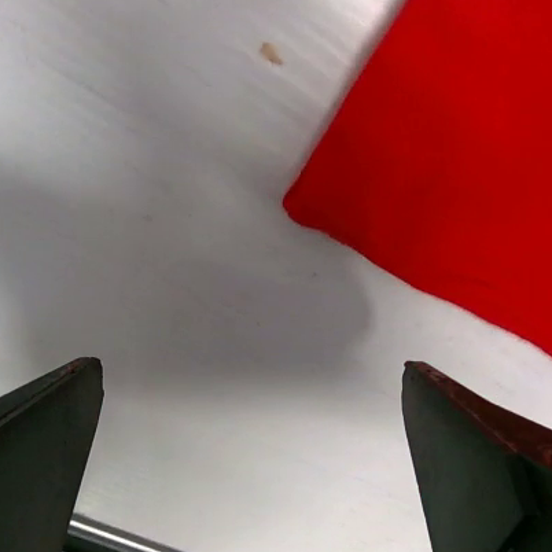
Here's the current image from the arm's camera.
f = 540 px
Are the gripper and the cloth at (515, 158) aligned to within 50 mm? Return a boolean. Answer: false
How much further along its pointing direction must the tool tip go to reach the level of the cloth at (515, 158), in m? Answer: roughly 0.038 m
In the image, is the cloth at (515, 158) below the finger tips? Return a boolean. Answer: false
